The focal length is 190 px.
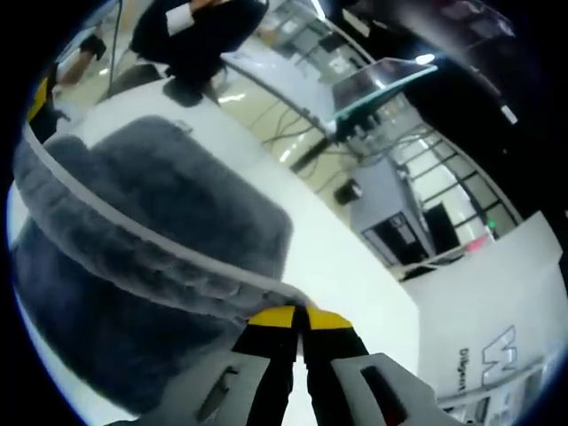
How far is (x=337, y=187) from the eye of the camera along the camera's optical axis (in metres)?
2.34

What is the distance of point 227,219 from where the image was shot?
0.24m

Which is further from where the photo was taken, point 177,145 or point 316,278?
point 316,278

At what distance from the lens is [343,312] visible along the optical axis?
317mm

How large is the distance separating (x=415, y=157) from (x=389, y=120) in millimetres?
1272

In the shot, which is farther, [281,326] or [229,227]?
[229,227]

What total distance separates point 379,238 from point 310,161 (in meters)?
1.73

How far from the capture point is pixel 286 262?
0.929ft

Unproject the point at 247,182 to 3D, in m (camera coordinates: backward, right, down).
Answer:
(-0.295, -0.080, -0.063)

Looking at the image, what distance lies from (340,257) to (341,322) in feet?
1.02

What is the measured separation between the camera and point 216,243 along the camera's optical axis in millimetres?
215

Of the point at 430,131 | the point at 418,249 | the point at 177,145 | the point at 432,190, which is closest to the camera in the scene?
the point at 177,145

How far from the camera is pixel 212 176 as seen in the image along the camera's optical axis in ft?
0.82

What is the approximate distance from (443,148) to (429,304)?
405.5 cm

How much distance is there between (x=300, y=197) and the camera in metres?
0.38

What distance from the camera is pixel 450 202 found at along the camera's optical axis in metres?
2.83

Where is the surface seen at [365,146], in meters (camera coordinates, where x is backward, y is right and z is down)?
(-3.331, 1.353, -1.465)

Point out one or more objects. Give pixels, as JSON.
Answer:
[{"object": "towel", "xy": [133, 266]}]
